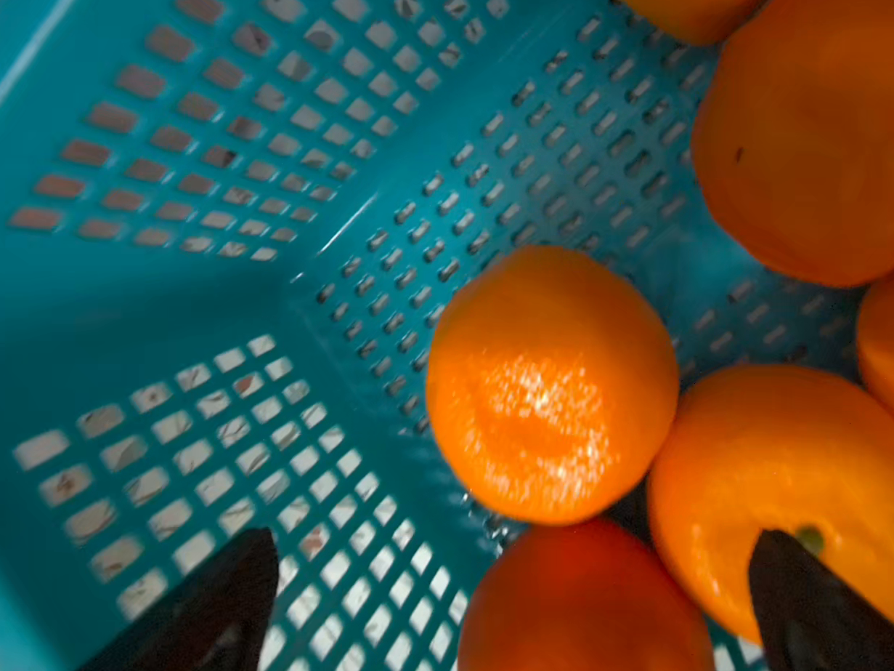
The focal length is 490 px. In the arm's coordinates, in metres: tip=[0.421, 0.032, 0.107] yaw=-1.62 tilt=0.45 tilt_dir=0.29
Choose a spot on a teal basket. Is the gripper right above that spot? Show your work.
Teal basket: at (304, 78)
Where the gripper would land: (540, 490)
Gap right in the picture ≈ -0.066 m
Gap up in the picture ≈ 0.101 m
Picture right, in the arm's axes = (cos(yaw), sin(yaw)) = (cos(-1.62), sin(-1.62)) = (-0.049, -0.999)
Picture up, in the arm's axes = (-sin(yaw), cos(yaw)) = (0.999, -0.049)
Move = gap right × picture right + gap up × picture up = -0.066 × (-0.049, -0.999) + 0.101 × (0.999, -0.049) = (0.104, 0.061) m
Goal = tip + move = (0.421, 0.032) + (0.104, 0.061) = (0.525, 0.093) m
Length of the move = √(0.104² + 0.061²) = 0.121 m
Lined up (within 0.02 m)? 0.121 ≥ 0.02, so no
